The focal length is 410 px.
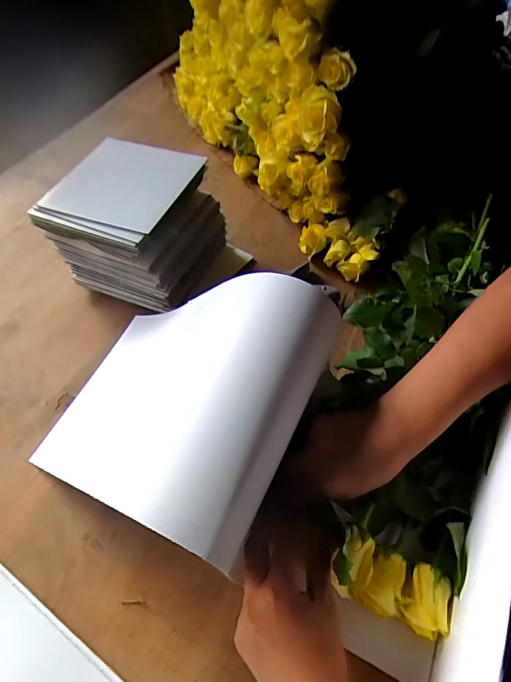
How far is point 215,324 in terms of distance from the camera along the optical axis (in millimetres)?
374

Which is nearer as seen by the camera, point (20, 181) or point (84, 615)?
point (84, 615)

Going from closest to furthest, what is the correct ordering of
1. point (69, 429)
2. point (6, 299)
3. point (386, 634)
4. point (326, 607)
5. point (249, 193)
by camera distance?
point (326, 607)
point (386, 634)
point (69, 429)
point (6, 299)
point (249, 193)

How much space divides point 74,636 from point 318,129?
23.61 inches

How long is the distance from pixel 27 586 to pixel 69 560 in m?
0.04

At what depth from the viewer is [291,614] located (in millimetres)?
261

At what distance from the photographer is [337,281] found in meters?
0.59

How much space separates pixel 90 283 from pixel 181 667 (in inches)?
17.42

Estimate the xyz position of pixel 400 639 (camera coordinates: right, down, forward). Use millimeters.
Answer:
(110, 225, 310)

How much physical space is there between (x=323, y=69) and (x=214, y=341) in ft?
1.29

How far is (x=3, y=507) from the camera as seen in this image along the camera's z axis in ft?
1.36

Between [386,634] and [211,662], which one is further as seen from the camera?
[211,662]

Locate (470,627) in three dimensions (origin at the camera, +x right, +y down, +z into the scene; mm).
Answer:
(131, 174, 251)

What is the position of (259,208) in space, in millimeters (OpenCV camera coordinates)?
(6, -218, 678)

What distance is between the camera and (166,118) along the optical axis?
0.86m

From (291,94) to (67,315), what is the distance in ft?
1.41

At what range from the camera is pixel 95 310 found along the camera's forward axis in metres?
0.56

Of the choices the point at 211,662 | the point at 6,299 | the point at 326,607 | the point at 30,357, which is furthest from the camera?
the point at 6,299

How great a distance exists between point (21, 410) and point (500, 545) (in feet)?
1.59

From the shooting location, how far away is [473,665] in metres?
0.23

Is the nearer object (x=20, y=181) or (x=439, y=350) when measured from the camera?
(x=439, y=350)

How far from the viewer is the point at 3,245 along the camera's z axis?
2.179 feet

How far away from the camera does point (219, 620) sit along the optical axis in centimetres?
36.7
